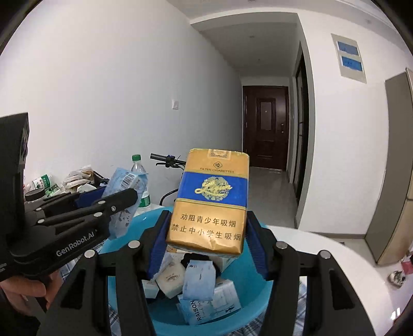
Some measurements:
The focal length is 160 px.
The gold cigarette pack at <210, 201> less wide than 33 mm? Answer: no
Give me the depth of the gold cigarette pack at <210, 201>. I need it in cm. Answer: 10.6
